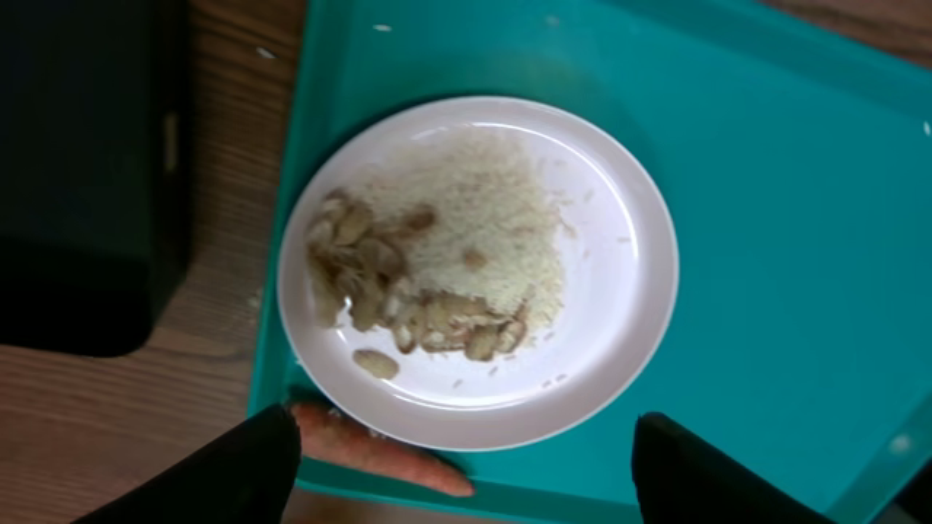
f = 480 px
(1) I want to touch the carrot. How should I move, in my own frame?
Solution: To get to the carrot: 68 millimetres to the left, 129 millimetres down and 117 millimetres forward.
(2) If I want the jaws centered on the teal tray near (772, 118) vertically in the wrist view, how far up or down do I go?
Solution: A correction of 37 millimetres up.
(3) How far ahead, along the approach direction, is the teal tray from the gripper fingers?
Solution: 153 millimetres more.
